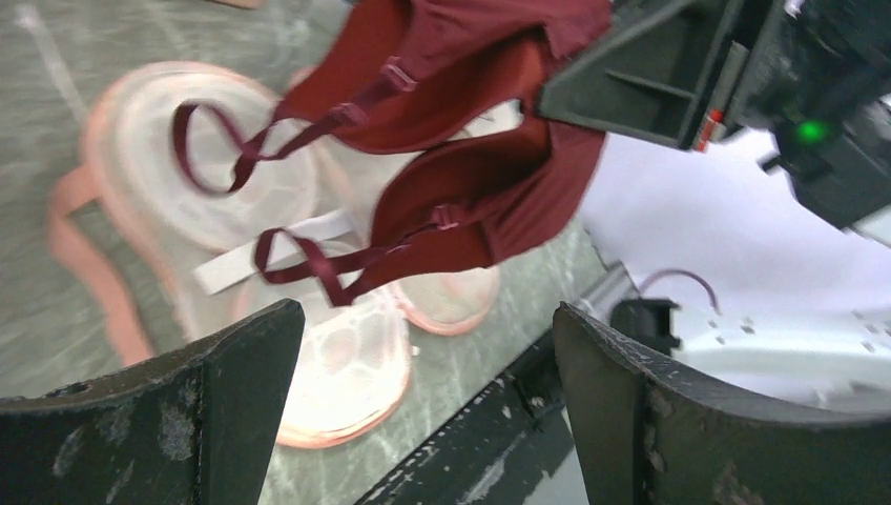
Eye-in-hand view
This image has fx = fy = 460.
1. Judging by the camera view, is the strap at [394, 83] farther away than 6 inches from the gripper's fingertips, straight-line?
(A) No (B) Yes
(A) No
2. gripper goes 5 inches forward, fingertips short of the bra at [431, 60]?
(A) Yes (B) No
(B) No
3. Going straight, would the gripper go more than 2 inches wide of the bra at [431, 60]?
(A) Yes (B) No
(B) No
